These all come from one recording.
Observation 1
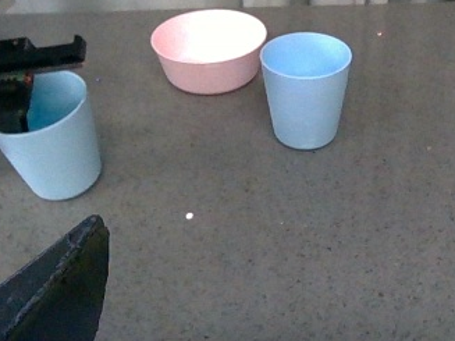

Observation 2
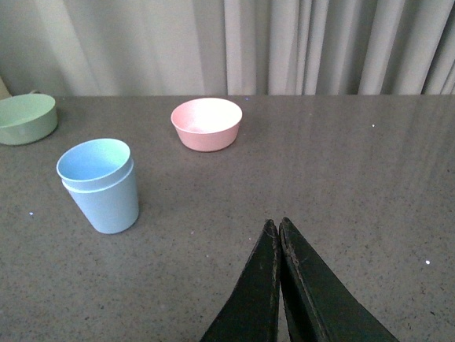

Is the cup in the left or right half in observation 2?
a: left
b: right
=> a
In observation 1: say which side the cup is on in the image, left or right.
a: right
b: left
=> a
